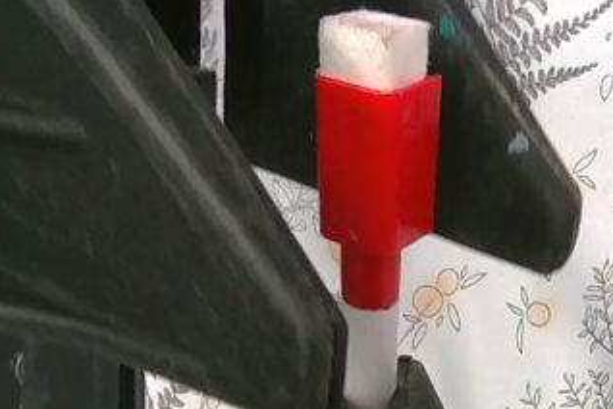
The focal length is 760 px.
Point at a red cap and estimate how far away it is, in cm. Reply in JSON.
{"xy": [376, 137], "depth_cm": 9.4}
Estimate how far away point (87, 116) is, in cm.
7.3
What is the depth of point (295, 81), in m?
0.14
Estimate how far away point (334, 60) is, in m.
0.09
